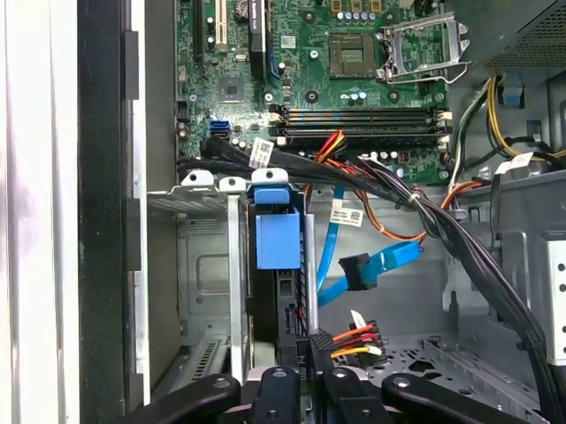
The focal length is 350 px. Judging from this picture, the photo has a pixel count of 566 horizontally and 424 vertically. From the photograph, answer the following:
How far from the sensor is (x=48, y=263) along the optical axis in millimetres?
315

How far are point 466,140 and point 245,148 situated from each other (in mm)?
207

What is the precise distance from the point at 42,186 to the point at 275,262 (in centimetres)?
26.8

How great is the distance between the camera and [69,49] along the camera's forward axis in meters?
0.323

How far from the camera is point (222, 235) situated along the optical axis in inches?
12.50

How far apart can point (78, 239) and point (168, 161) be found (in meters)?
0.134

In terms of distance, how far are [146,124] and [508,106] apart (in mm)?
335

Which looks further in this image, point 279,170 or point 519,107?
point 519,107

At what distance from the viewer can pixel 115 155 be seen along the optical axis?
14.8 cm

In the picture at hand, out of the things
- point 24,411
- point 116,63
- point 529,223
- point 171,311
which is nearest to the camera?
point 116,63

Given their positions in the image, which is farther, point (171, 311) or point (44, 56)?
point (44, 56)

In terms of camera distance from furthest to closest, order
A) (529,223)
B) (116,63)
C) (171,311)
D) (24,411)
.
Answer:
(24,411) > (171,311) > (529,223) > (116,63)

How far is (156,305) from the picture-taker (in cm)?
23.7

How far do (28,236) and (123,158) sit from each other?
0.771 feet

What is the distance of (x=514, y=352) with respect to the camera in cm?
24.4

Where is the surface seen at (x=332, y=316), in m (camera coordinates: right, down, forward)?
(0.048, 0.093, 0.322)

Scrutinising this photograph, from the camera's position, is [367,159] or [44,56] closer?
[367,159]

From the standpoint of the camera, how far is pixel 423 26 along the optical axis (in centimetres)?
30.9

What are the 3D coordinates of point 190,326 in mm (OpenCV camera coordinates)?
(-80, 99, 312)

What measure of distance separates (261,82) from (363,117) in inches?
3.77

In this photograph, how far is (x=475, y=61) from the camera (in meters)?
0.287

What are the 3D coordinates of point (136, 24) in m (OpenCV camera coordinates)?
(-0.065, -0.087, 0.158)

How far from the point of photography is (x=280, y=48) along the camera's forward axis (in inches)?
12.41
